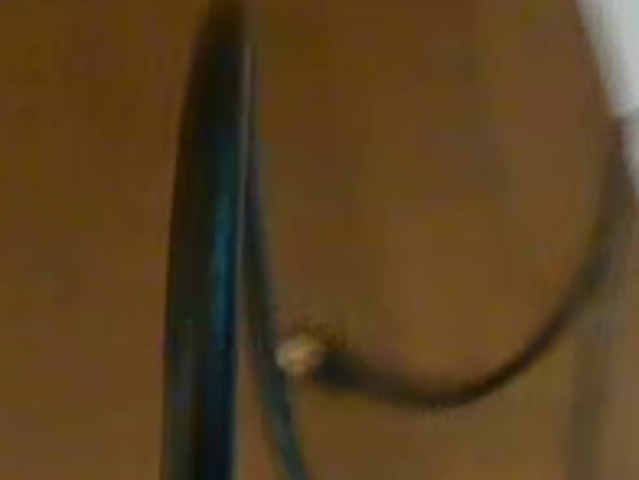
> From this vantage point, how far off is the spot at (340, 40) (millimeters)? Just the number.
506
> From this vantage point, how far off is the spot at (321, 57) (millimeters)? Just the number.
499
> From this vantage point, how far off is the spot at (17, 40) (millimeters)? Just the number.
443
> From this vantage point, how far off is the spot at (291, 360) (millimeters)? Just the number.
444
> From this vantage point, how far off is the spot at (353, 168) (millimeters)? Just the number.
486
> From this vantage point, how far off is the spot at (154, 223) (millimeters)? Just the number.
440
